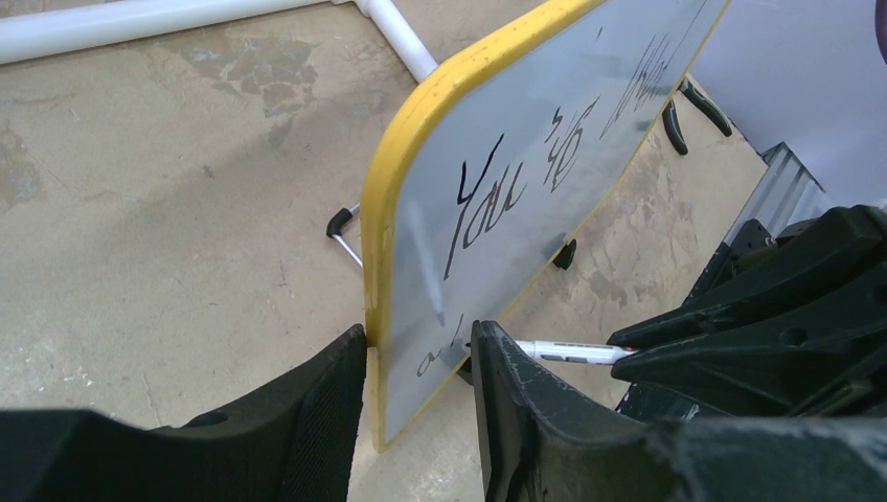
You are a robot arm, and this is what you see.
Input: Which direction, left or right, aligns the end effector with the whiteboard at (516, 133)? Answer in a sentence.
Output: The whiteboard at (516, 133) lies to the gripper's right.
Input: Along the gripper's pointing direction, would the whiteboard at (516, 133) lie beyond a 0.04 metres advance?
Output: nope
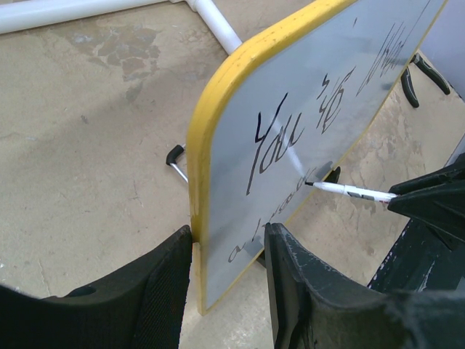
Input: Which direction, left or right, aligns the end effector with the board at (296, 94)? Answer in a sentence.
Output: The board lies to the gripper's right.
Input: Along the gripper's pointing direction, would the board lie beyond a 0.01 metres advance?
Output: yep
